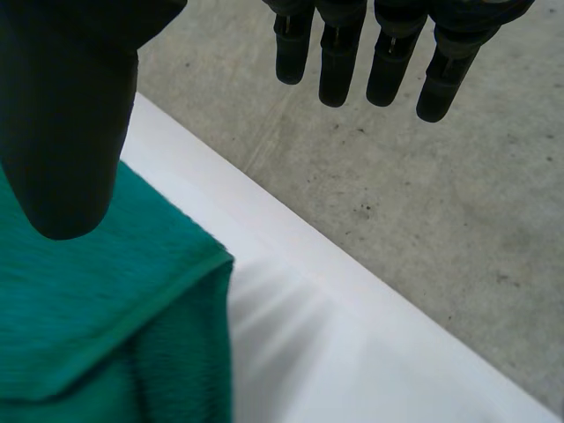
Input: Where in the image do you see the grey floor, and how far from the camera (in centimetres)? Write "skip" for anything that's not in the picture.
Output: 423,176, 50 cm
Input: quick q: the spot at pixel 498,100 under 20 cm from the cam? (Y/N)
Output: N
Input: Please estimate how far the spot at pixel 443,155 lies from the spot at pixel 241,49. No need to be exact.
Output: 37 cm
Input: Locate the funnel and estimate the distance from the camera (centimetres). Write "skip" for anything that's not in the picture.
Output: skip
